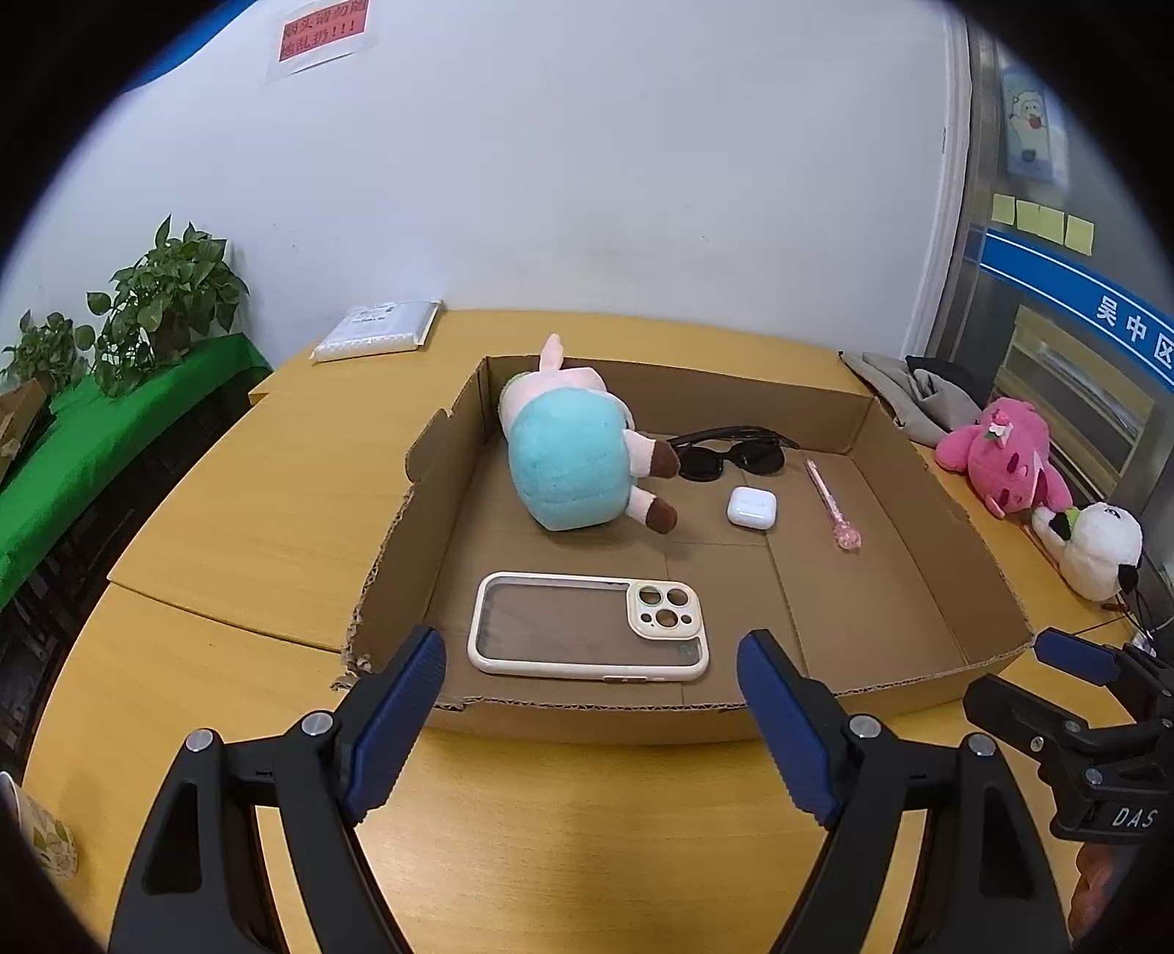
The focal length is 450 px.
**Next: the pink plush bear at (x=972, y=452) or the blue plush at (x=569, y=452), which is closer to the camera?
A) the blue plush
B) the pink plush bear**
A)

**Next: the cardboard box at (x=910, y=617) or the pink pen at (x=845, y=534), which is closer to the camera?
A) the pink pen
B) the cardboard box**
B)

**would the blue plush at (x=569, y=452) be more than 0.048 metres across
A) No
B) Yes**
B)

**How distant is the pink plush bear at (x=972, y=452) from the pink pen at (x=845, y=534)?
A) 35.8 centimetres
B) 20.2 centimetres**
A)

